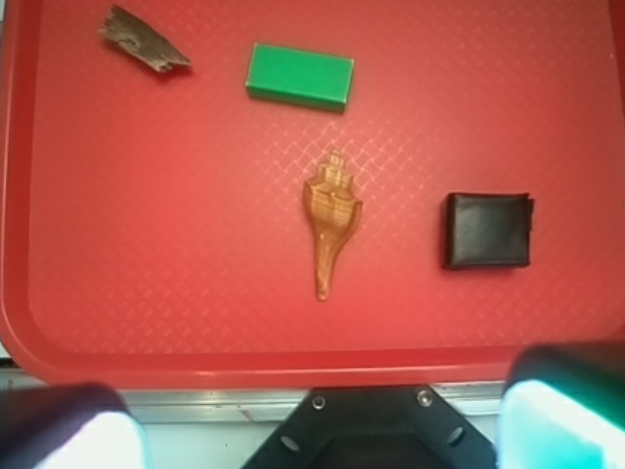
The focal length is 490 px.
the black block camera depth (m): 0.270
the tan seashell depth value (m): 0.275
